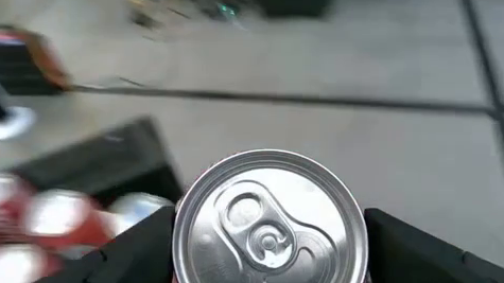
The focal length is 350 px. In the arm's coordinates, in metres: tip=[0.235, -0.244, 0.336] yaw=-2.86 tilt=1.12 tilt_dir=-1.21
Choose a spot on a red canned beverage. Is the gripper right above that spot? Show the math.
Red canned beverage: pixel (268, 249)
Where the gripper would land: (271, 221)
Error right in the picture ≈ -0.001 m
Error up in the picture ≈ -0.013 m
Picture right, in the arm's axes = (cos(yaw), sin(yaw)) = (cos(-2.86), sin(-2.86)) = (-0.961, -0.278)
Picture up, in the arm's axes = (-sin(yaw), cos(yaw)) = (0.278, -0.961)
Move = error right * picture right + error up * picture up = -0.001 * (-0.961, -0.278) + (-0.013) * (0.278, -0.961) = (-0.003, 0.013) m
Goal = tip + move = (0.235, -0.244) + (-0.003, 0.013) = (0.232, -0.231) m
Distance to move = sqrt((-0.003)^2 + 0.013^2) = 0.013 m
Lined up (within 0.02 m)? 0.013 < 0.02, so yes
